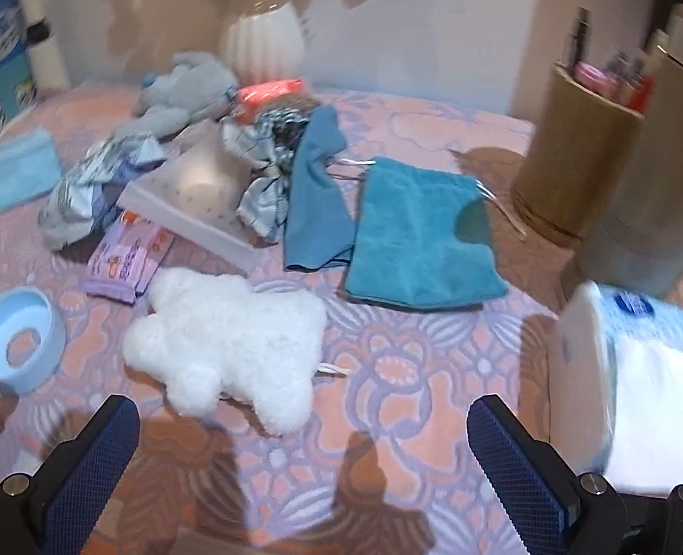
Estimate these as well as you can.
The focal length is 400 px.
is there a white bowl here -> no
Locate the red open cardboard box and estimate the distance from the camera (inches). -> not visible
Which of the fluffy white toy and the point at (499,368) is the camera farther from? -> point at (499,368)
